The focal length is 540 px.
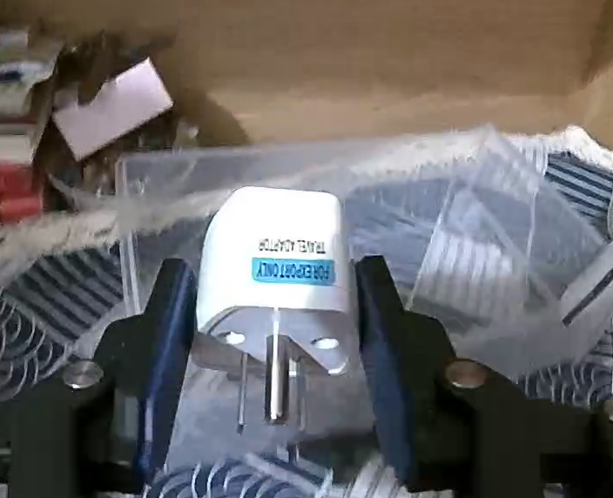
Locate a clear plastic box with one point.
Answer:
(363, 204)

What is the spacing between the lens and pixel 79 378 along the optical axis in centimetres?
7.8

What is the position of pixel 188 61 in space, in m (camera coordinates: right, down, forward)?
(-0.086, -0.135, 0.365)

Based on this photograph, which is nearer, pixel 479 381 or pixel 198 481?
pixel 479 381

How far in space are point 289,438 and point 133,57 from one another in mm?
232

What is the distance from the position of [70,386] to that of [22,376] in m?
0.202

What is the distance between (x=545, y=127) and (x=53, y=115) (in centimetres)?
46.0

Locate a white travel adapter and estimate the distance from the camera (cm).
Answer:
(272,282), 9.9 cm

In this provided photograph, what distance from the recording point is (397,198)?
394 mm

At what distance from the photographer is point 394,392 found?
84 millimetres

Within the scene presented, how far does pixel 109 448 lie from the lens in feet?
0.231

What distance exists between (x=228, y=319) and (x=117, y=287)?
213 millimetres

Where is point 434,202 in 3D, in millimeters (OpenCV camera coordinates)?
(97, -33, 395)

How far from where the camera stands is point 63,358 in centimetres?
25.3

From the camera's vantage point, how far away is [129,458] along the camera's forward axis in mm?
70

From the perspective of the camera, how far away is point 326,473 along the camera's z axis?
0.234 metres

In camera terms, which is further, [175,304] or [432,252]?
[432,252]

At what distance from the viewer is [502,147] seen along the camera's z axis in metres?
0.341

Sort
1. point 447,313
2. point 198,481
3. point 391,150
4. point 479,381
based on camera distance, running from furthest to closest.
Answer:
point 391,150, point 447,313, point 198,481, point 479,381
